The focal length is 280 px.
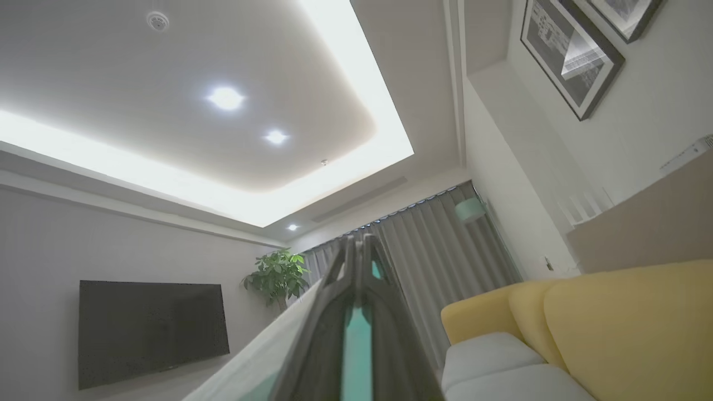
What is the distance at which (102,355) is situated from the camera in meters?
1.78

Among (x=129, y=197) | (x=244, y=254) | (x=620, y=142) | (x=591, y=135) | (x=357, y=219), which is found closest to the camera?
(x=620, y=142)

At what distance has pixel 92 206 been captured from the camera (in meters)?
2.20

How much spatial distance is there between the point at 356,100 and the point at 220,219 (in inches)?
83.75

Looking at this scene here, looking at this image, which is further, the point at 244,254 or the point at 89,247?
the point at 244,254

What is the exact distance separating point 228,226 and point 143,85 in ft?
6.49

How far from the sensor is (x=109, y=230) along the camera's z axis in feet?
7.42

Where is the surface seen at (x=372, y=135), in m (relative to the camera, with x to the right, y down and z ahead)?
(0.159, -0.908, 2.831)

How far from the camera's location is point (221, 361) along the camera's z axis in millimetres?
2589

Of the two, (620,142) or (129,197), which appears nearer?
(620,142)

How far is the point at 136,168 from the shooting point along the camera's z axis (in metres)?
2.38

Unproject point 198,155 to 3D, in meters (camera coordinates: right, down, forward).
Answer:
(-1.431, -0.608, 2.457)

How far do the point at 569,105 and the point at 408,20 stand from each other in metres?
1.06

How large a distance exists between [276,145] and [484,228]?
264.2cm

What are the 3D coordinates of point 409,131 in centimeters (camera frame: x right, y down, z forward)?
(52.7, -91.5, 274.5)

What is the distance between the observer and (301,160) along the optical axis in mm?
2934

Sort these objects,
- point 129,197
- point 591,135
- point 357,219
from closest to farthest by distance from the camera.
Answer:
point 591,135, point 129,197, point 357,219

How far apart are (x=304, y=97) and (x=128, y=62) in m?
1.12

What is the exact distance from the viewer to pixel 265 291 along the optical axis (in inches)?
133.82

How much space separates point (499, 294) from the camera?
8.119 ft

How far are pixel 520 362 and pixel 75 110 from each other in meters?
3.09

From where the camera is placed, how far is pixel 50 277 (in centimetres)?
176.9

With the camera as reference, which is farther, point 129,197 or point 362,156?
point 362,156
